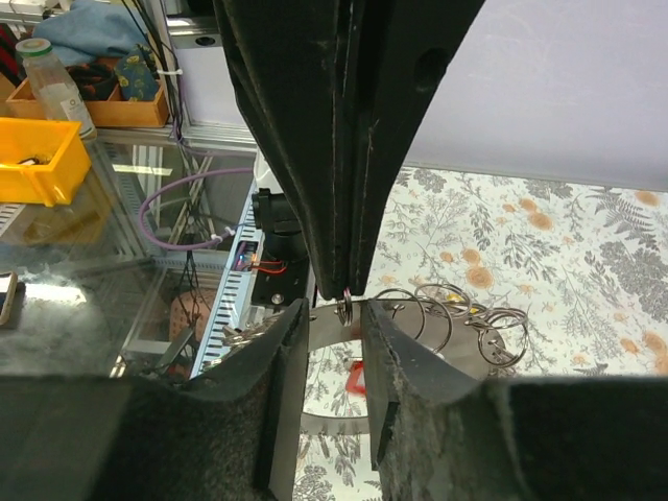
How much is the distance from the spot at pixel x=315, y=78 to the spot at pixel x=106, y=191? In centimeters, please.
About 69.4 cm, straight-line.
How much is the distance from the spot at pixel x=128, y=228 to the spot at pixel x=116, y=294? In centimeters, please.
About 12.4 cm, straight-line.
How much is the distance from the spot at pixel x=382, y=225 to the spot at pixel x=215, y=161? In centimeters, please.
About 33.0 cm, straight-line.
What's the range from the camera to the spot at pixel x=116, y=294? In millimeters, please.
That's 538 mm.
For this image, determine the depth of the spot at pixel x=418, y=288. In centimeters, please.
It's roughly 57.1 cm from the lens.
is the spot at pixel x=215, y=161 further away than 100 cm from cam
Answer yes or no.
no
